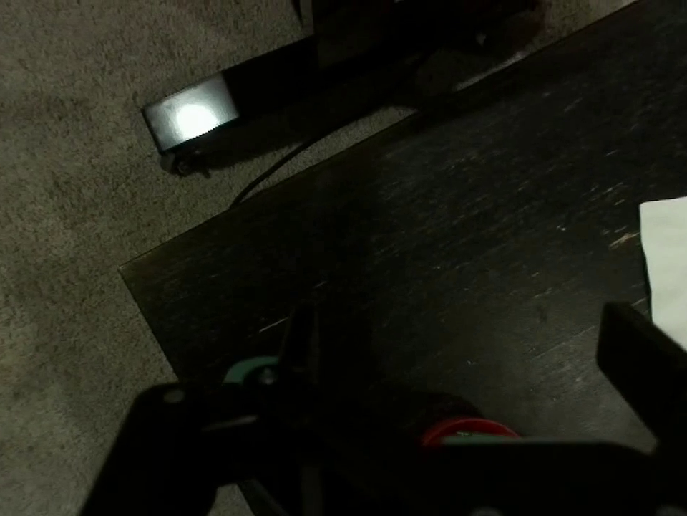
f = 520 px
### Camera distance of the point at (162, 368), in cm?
93.2

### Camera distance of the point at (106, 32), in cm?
92.9

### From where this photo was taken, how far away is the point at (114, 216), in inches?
36.6

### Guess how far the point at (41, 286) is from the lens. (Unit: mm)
922

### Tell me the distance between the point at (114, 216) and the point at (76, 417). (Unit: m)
0.356

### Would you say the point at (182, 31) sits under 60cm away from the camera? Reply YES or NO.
NO

